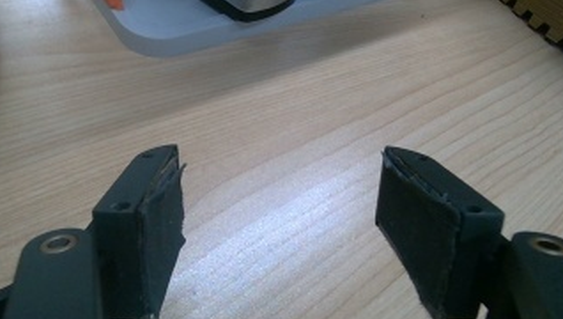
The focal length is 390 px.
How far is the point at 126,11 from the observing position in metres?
0.205

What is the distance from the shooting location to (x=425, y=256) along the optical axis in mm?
88

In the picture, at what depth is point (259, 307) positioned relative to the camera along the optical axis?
0.142m

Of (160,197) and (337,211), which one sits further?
(337,211)

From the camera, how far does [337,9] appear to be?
27.0cm

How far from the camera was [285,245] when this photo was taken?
160mm

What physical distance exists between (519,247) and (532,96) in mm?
241

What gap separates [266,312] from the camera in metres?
0.142

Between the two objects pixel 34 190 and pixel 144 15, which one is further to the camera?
pixel 144 15

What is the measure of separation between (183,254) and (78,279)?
88 mm

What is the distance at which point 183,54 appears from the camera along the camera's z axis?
21.1 centimetres

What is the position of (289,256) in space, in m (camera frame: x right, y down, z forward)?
(0.003, 0.040, 0.158)

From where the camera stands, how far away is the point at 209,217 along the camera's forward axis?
0.521 ft

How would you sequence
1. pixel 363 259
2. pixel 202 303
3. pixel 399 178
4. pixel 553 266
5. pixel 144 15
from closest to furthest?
pixel 553 266
pixel 399 178
pixel 202 303
pixel 363 259
pixel 144 15

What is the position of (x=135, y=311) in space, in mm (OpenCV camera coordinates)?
(-31, 32, 77)

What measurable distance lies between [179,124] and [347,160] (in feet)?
0.279

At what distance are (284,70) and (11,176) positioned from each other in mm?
147

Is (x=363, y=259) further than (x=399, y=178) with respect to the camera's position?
Yes

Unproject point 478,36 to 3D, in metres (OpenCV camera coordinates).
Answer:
(0.146, -0.091, 0.300)

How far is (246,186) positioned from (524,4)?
0.292 metres

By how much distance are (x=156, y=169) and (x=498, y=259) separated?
0.251ft

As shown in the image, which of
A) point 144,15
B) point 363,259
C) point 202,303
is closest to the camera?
point 202,303

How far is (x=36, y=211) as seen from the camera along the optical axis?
0.141m
